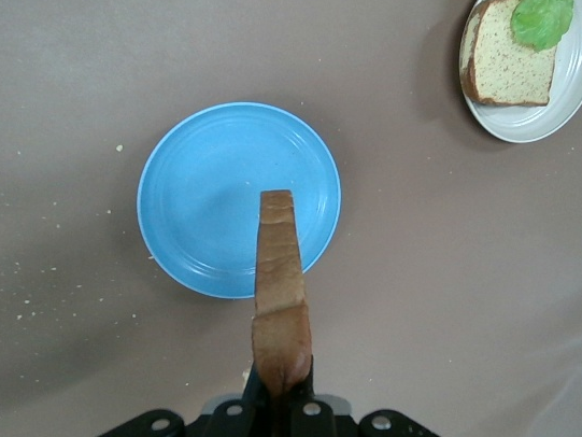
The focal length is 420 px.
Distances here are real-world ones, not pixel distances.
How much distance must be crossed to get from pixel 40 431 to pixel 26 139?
0.306 meters

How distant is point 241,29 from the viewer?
38.6cm

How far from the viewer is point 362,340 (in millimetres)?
537

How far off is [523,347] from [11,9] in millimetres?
749

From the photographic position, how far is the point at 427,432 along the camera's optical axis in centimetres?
10.4

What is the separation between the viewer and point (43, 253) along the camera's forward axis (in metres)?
0.396

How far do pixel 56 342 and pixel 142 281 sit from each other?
0.103m

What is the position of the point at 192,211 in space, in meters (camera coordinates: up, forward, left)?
(0.007, 0.417, 0.098)

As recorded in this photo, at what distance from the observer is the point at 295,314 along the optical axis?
134 mm

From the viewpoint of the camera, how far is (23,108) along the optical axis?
35.7 centimetres

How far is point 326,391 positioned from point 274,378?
457mm

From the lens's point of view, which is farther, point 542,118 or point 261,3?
point 542,118

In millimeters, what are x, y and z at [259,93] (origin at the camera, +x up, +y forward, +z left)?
(122, 408, 30)

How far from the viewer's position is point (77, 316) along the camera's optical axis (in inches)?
16.67

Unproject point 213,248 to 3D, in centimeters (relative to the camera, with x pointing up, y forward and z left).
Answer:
(-3.1, 43.5, 8.0)

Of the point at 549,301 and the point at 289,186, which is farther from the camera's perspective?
the point at 549,301

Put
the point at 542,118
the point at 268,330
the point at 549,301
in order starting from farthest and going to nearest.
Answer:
the point at 549,301 → the point at 542,118 → the point at 268,330

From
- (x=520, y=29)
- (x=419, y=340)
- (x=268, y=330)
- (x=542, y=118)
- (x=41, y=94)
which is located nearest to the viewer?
(x=268, y=330)

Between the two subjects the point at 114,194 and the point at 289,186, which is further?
the point at 289,186

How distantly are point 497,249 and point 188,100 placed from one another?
0.439 metres

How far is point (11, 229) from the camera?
38.3 cm

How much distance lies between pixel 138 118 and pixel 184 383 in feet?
0.972

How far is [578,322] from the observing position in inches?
25.67
